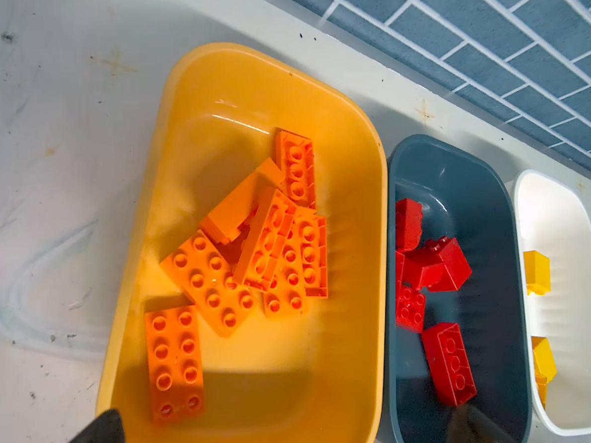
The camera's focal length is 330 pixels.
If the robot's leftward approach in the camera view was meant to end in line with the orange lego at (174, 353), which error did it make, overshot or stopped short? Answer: Stopped short.
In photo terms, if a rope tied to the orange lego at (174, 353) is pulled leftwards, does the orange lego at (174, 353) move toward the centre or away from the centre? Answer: Away from the centre.
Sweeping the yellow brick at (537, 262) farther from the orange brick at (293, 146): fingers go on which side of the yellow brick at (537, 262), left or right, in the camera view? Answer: Left.
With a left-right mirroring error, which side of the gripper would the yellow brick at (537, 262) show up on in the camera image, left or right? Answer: Left.
